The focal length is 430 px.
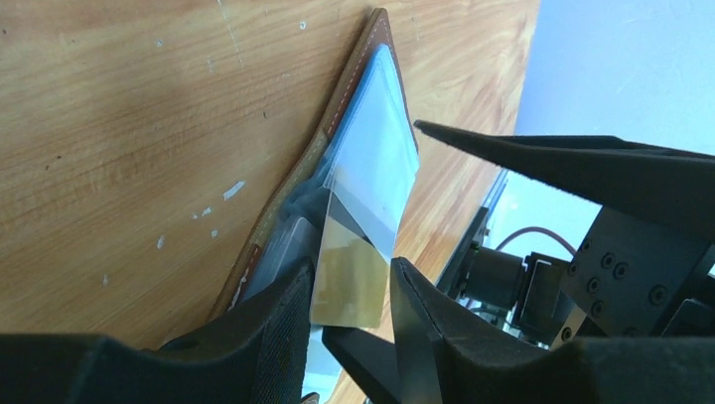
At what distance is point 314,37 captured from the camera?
0.450 ft

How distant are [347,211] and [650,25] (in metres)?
0.61

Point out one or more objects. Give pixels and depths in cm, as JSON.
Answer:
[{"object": "card holder", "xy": [378, 114], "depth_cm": 17.2}]

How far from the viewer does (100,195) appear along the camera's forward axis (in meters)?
0.09

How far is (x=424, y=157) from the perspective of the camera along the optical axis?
0.28m

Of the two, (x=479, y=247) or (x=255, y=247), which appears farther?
(x=479, y=247)

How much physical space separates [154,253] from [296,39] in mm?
74

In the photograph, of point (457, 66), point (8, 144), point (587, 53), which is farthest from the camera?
point (587, 53)

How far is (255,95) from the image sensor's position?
119 millimetres

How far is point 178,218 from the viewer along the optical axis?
4.13 inches

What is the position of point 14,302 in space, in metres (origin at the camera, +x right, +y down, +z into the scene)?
(-0.062, 0.018, 0.075)

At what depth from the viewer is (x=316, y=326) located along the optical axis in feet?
0.54

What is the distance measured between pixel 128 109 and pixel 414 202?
0.22 metres

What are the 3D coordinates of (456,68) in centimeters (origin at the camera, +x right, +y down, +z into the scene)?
(6.7, -9.0, 29.2)

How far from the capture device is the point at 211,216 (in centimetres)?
11.5

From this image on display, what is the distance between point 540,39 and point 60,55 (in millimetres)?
682

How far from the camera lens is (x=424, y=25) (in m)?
0.22

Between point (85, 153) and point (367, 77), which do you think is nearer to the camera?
point (85, 153)
